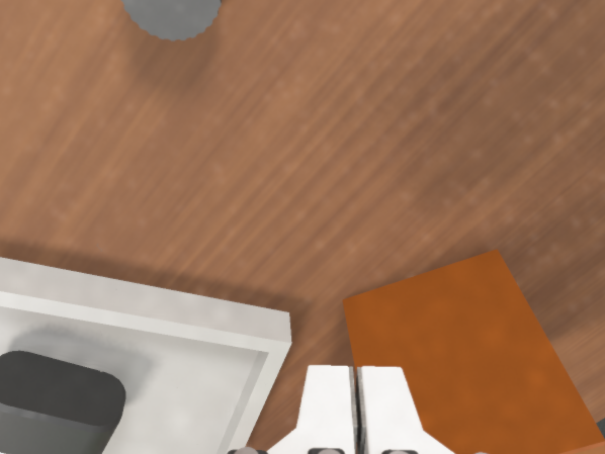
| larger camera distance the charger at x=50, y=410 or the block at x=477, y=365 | the charger |
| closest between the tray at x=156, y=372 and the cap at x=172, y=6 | the cap |
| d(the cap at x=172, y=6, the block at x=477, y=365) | 4.5 in |
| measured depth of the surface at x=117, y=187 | 6.3 in |
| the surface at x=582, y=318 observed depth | 8.0 in |
